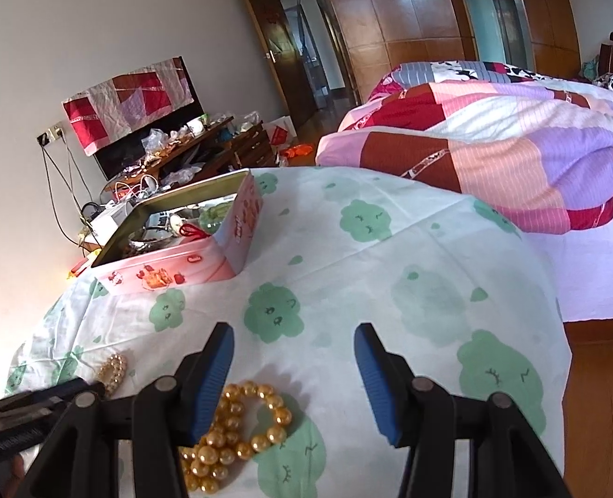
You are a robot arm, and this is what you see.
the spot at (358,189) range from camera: 0.305 m
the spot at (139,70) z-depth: 1.258 m
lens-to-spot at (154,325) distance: 0.235 m
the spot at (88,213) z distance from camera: 1.221 m
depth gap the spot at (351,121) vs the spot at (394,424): 0.854 m
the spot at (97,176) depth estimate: 1.255 m
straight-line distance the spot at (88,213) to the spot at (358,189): 1.554 m
